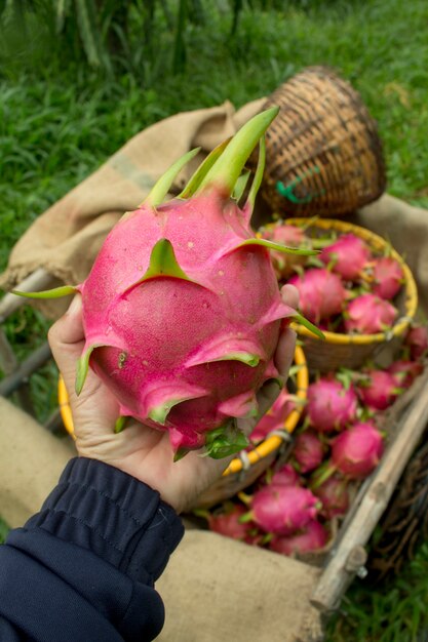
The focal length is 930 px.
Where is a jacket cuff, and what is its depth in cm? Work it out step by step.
Position in the image: (112, 519)
Edges: (54, 488), (171, 552)
Apparent size = sqrt((171 - 54)**2 + (552 - 488)**2) = 133 px
Physical size ~ 9.0 cm
Distance from the camera = focal length * physical size / apparent size = 930 * 9.0 / 133 = 62.9 cm
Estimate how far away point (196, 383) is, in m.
0.554
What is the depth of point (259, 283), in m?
0.558
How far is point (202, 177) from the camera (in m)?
0.583
